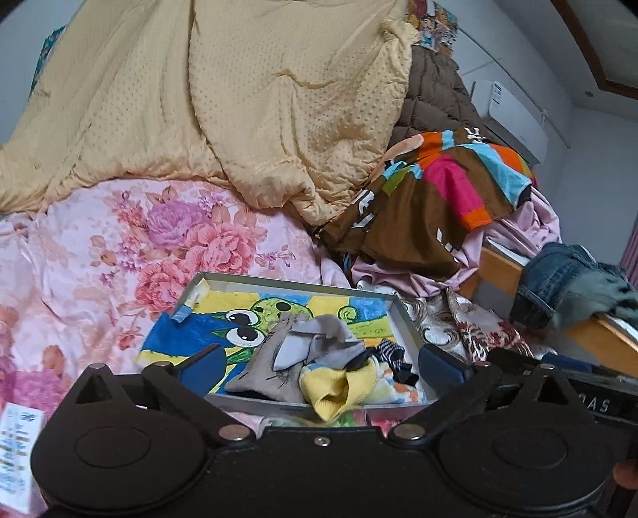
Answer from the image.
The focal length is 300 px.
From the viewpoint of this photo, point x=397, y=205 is 22 in away.
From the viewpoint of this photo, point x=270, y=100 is 31 in away.
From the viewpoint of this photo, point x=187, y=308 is 15 in away.
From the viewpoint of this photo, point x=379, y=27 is 28 in away.
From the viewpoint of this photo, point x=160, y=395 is 3 in away.
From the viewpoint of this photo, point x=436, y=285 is 20 in away.
